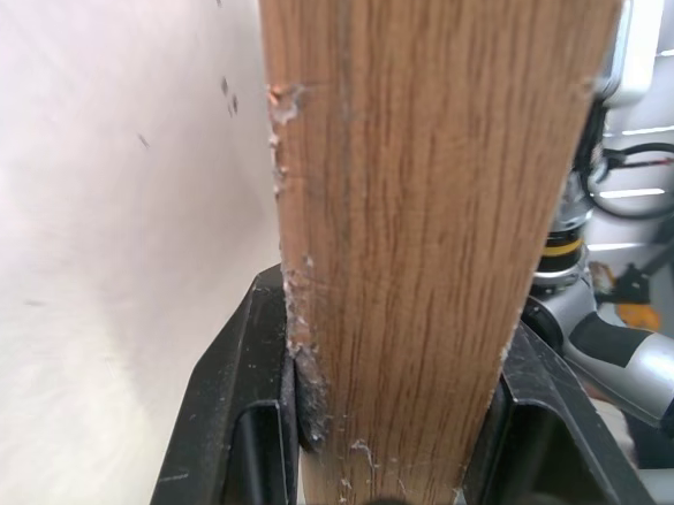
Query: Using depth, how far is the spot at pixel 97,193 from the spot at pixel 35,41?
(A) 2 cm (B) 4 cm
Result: B
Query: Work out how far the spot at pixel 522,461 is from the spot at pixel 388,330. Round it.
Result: 3 cm
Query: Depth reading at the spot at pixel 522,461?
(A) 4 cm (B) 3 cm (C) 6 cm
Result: C
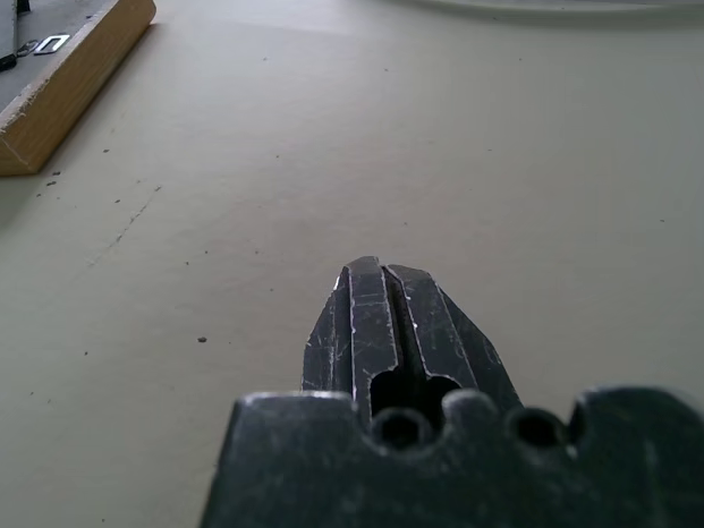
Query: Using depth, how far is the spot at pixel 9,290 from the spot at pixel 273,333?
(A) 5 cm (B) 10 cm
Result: B
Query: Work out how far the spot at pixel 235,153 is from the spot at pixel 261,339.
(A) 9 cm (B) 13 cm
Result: A
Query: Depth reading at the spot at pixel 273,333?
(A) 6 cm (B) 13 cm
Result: B
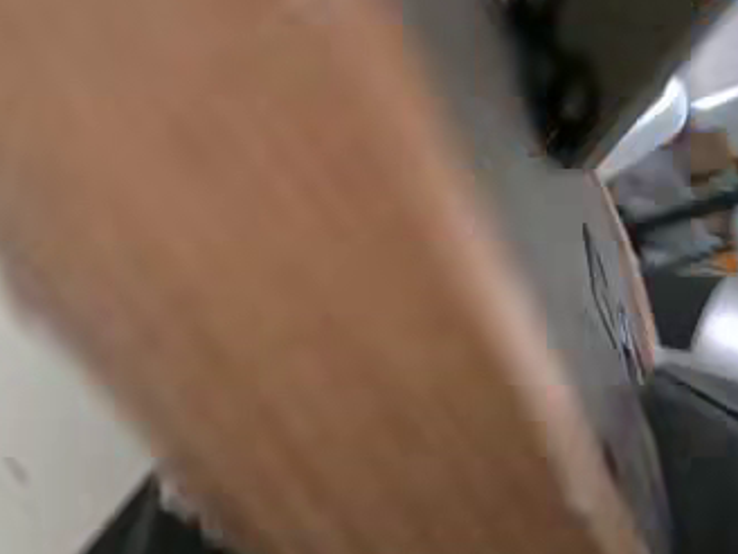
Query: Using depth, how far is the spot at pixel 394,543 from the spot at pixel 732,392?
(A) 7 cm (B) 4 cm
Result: B
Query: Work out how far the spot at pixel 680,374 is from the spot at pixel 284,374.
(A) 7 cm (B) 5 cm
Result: B
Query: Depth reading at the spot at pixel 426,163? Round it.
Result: 5 cm
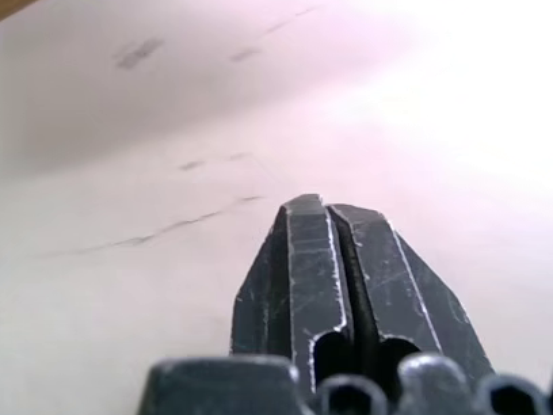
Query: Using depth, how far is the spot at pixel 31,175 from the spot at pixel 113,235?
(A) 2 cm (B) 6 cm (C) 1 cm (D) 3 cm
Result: D
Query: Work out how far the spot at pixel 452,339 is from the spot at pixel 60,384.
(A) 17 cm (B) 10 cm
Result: B
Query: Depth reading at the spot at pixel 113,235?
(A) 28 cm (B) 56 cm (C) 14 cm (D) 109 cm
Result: C
